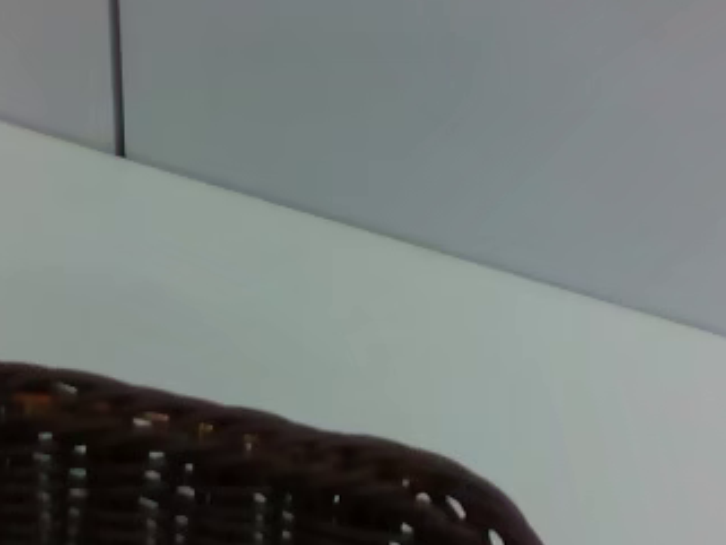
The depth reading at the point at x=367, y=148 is 43.7 centimeters.
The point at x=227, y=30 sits 41.7 centimeters from the camera.
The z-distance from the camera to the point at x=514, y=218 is 44.1 centimeters.
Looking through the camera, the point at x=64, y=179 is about 47.0 centimeters away.
